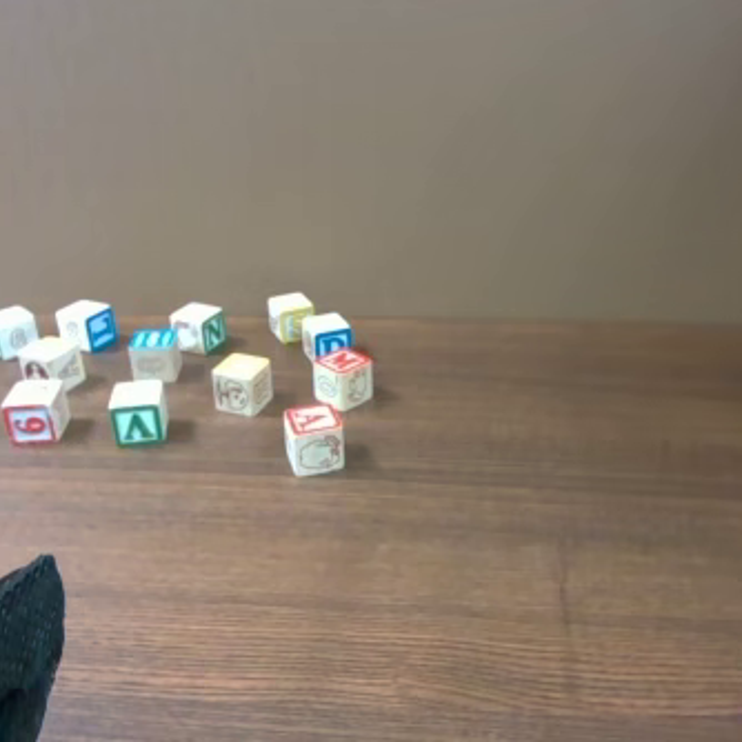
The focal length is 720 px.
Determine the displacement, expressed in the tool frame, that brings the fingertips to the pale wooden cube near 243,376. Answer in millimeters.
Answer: left 114 mm, down 150 mm and forward 354 mm
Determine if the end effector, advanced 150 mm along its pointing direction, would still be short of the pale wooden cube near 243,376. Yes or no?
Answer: yes
